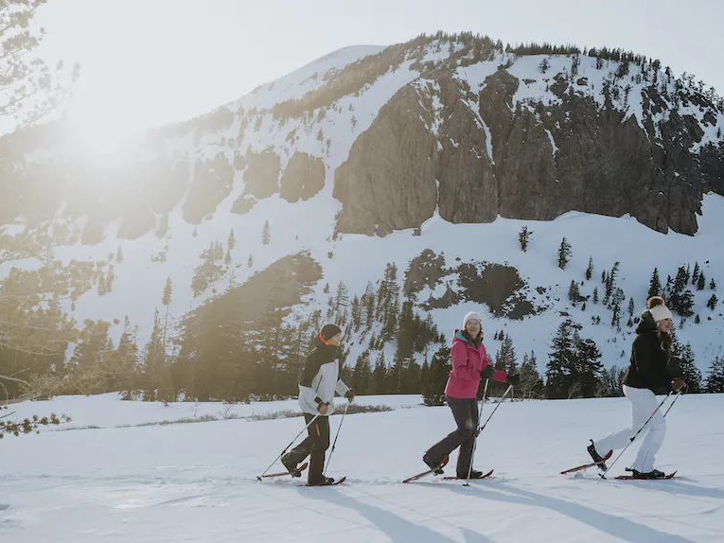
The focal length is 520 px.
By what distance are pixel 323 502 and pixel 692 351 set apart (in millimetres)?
90604

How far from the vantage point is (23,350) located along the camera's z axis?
6817 mm

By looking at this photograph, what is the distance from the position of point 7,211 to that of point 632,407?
8.75 metres

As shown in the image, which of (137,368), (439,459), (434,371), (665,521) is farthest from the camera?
(137,368)

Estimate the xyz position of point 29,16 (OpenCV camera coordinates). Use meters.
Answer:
(-4.45, -3.41, 6.81)

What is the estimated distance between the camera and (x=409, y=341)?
261 feet

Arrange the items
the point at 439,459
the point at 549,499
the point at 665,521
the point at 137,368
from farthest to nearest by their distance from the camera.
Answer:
the point at 137,368, the point at 439,459, the point at 549,499, the point at 665,521

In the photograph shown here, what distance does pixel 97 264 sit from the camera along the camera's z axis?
6880 mm

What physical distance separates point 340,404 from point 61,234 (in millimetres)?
18222

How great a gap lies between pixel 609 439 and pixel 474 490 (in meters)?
2.13

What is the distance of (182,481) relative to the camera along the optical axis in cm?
824

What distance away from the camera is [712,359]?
82122mm

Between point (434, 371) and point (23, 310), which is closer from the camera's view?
point (23, 310)

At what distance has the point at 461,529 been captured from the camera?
5.22 m

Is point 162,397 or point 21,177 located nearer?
point 21,177

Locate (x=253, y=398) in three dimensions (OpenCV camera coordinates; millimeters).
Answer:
(-8414, 9824, 39945)

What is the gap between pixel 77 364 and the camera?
6.79 m

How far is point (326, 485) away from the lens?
751cm

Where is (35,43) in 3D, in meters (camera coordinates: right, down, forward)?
(-4.46, -3.12, 6.95)

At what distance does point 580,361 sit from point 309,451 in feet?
131

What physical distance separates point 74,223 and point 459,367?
5887mm

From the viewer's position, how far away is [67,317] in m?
7.16

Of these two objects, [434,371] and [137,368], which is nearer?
[434,371]
